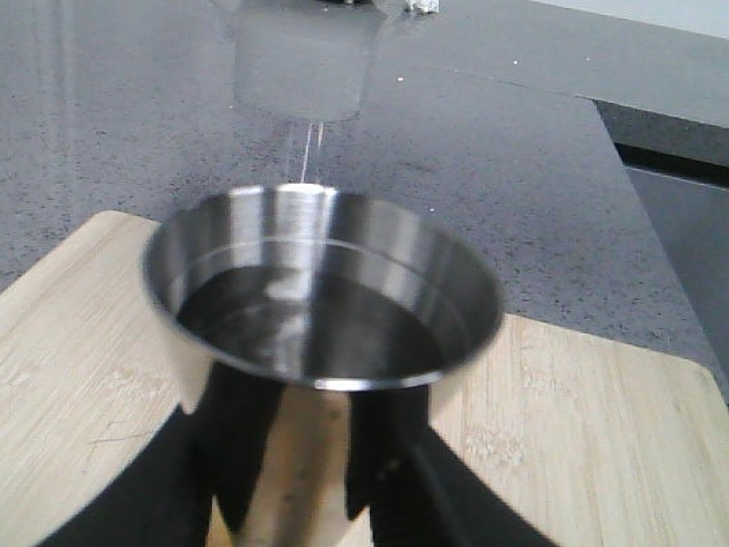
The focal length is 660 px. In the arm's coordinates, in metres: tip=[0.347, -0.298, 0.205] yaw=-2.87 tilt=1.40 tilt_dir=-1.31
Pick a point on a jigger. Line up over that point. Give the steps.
Jigger: pixel (319, 361)
Spot straight below the gripper: below the image
Error right in the image ≈ 0.002 m
Error up in the image ≈ 0.008 m
Image right, in the arm's axes = (cos(yaw), sin(yaw)) = (cos(-2.87), sin(-2.87)) = (-0.963, -0.268)
Image up, in the arm's axes = (-sin(yaw), cos(yaw)) = (0.268, -0.963)
Move = error right × image right + error up × image up = 0.002 × (-0.963, -0.268) + 0.008 × (0.268, -0.963) = (0.000, -0.008) m
New position = tip + move = (0.347, -0.298) + (0.000, -0.008) = (0.347, -0.306) m
Distance to move = √(0.000² + (-0.008)²) = 0.008 m
Lined up to begin with (within 0.02 m)? 0.008 < 0.02, so yes
